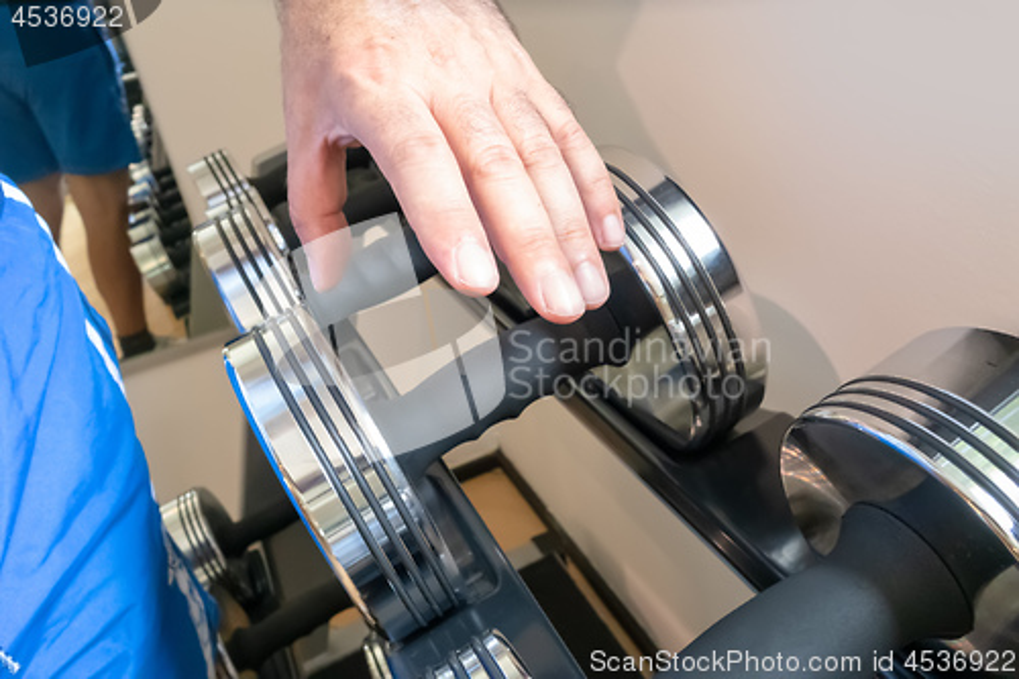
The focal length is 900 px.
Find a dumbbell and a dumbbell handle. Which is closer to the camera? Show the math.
Dumbbell: pixel (424, 423), depth ≈ 42.1 cm
Dumbbell handle: pixel (840, 606), depth ≈ 34.4 cm
Compare the depths: 34.4 < 42.1
Answer: dumbbell handle
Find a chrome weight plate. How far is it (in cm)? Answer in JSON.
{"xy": [343, 474], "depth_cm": 37.9}
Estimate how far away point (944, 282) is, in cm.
39.2
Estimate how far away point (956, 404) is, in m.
0.325
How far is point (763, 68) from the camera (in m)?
0.441
